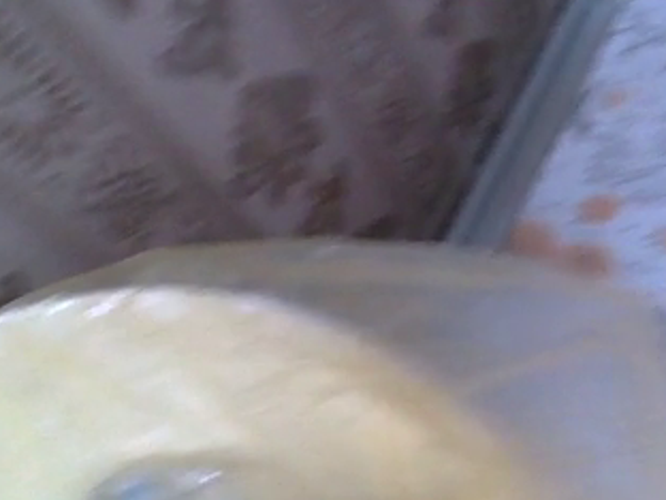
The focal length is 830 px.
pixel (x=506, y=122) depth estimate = 59.2 centimeters
